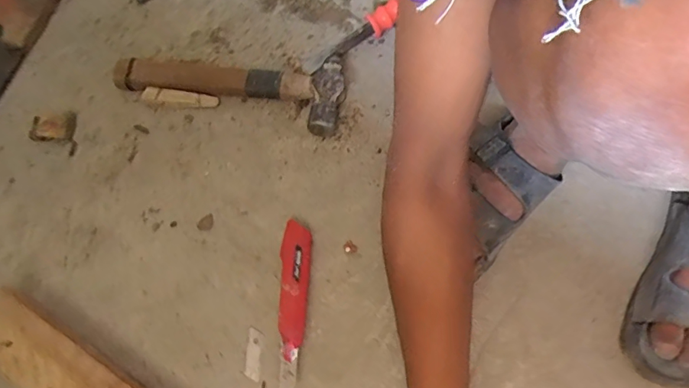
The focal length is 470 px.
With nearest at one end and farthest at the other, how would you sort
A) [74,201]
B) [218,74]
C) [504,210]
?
[504,210], [74,201], [218,74]

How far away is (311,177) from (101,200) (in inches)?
9.79

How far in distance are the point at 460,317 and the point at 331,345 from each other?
6.91 inches

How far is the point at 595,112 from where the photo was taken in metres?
0.137

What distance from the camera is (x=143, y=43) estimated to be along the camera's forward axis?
64.0cm

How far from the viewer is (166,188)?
21.99 inches

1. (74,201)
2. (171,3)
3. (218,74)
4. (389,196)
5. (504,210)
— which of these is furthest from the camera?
(171,3)

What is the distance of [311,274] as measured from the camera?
0.515 m

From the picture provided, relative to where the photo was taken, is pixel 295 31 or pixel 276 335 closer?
pixel 276 335

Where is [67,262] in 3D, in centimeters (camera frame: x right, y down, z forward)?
(-31.5, 7.8, 53.3)

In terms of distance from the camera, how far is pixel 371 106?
1.991 feet

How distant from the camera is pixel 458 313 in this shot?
1.198ft

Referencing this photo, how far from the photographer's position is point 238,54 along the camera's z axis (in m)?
0.643

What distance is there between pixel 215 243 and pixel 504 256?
329mm

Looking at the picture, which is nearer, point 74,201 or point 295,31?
point 74,201

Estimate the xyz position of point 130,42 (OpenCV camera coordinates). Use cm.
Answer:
(-29.3, -20.7, 64.4)

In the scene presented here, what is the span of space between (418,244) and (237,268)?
24.0 cm

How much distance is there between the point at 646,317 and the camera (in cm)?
47.0

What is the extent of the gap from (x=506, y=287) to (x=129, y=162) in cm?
47.0

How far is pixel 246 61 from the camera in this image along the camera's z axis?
0.632 m

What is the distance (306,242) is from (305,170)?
9.6 centimetres

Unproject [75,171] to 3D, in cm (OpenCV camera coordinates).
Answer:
(-32.3, -2.7, 56.4)

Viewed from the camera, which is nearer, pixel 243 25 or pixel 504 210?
pixel 504 210
